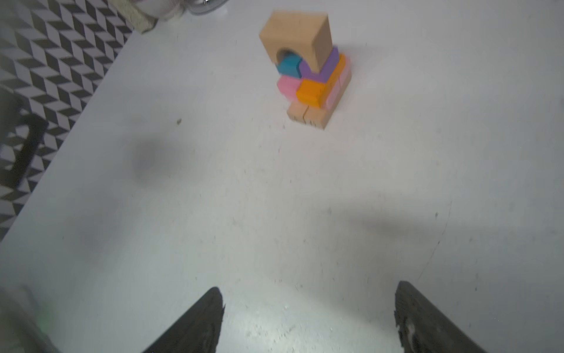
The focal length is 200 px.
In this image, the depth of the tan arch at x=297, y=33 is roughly 17 centimetres.
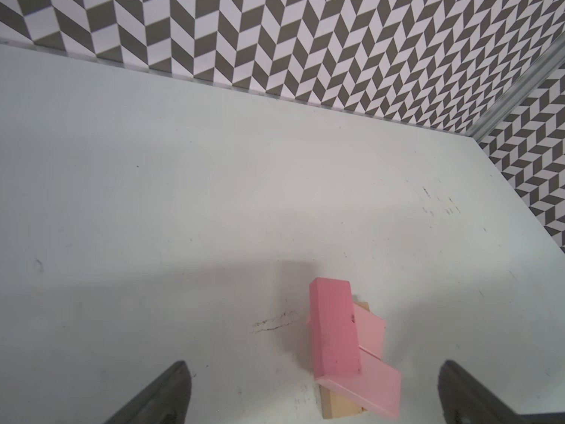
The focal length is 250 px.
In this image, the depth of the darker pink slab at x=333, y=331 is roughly 17 centimetres.
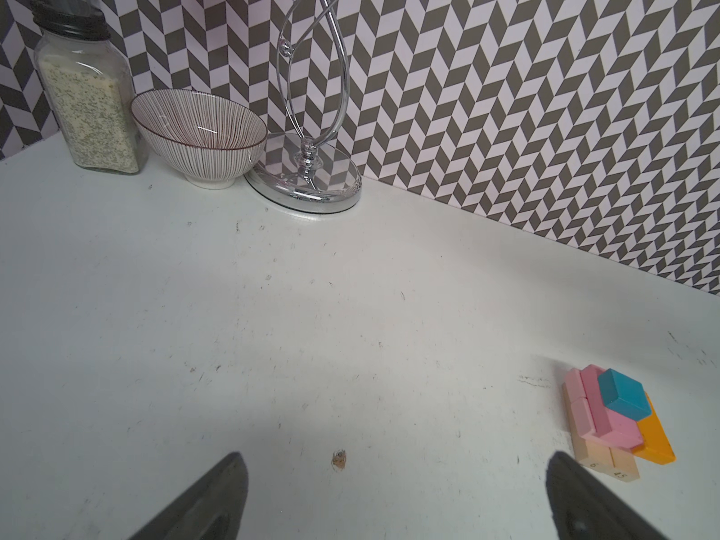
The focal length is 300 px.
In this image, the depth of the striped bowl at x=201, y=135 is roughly 38 centimetres.
